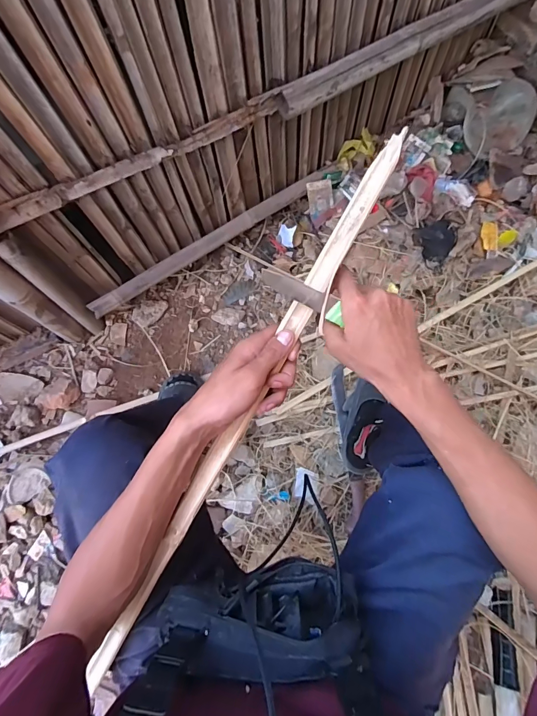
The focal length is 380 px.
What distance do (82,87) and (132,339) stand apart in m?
0.65

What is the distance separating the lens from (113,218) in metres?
0.90

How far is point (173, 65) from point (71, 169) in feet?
0.91

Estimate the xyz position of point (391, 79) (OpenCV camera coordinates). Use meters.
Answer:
(0.343, -0.775, 1.050)

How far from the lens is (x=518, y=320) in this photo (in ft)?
3.35

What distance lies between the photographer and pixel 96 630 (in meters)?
0.40

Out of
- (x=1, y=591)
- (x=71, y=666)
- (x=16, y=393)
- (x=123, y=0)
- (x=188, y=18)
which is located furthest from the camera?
(x=16, y=393)

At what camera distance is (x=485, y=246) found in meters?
1.09

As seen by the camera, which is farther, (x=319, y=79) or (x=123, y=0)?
(x=319, y=79)

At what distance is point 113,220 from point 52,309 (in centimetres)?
28.5

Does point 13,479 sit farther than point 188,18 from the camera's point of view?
Yes

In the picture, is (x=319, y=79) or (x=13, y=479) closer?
(x=319, y=79)

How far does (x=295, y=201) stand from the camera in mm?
1198

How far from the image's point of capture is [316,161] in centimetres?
113.1

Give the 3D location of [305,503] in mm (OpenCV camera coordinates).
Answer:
(97, 377, 975)

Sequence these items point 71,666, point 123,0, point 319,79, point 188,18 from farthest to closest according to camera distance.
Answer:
point 319,79 → point 188,18 → point 123,0 → point 71,666

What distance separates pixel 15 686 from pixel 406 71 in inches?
56.58

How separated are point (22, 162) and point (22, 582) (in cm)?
98.8

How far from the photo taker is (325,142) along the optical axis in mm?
1092

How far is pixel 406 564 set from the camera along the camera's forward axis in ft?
1.48

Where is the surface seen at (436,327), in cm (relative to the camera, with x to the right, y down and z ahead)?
(45.9, -8.3, 103.1)

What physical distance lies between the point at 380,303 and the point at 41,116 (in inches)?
26.54

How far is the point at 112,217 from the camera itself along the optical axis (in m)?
0.89
